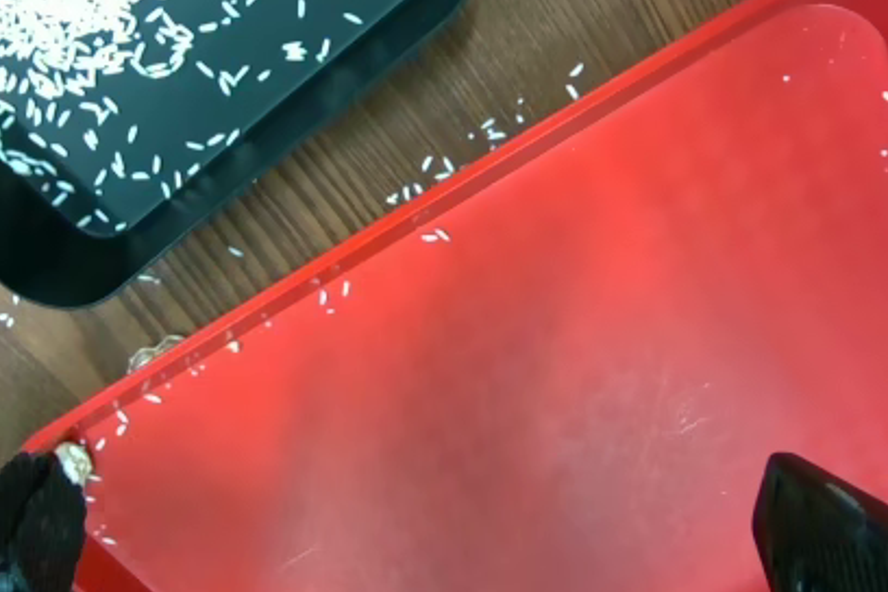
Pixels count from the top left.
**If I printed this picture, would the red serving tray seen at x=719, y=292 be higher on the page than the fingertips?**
Yes.

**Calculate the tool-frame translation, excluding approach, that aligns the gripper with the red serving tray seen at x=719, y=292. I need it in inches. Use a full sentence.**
The alignment correction needed for the red serving tray seen at x=719, y=292 in gripper coordinates is 4.9in to the right and 2.9in down.

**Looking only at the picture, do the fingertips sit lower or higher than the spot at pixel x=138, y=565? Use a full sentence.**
In the picture, the fingertips appear higher than the spot at pixel x=138, y=565.

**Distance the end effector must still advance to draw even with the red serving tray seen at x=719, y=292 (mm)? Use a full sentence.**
Along the tool axis, the red serving tray seen at x=719, y=292 sits beyond the tool tip by 181mm.

